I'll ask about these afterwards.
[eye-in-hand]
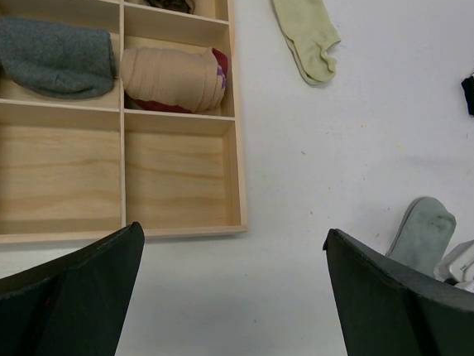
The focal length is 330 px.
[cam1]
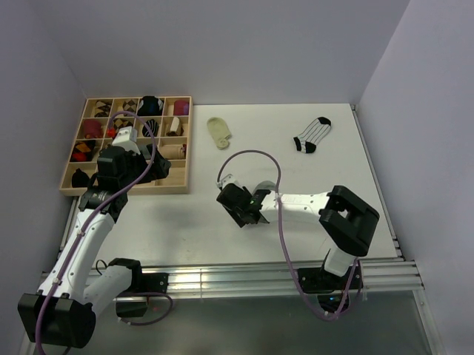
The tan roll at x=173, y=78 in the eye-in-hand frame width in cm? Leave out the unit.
5.4
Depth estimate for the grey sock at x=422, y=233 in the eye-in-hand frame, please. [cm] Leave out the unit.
44.9
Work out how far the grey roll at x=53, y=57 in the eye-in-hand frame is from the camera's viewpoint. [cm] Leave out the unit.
28.8
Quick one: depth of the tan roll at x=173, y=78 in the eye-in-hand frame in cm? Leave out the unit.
30.2
